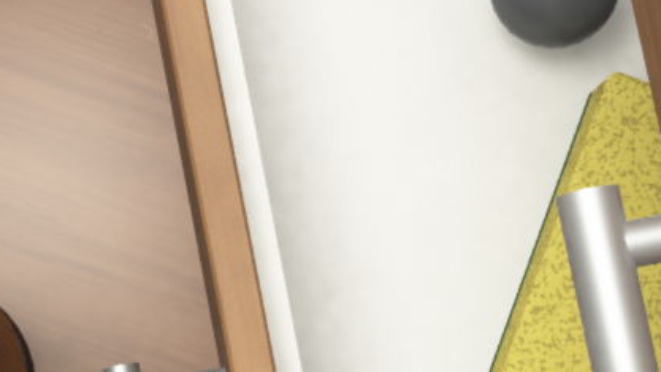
the point at x=501, y=57 distance from viewpoint: 62.0 centimetres
the point at x=145, y=29 distance from viewpoint: 75.2 centimetres
the point at x=473, y=37 distance from viewpoint: 62.0 centimetres
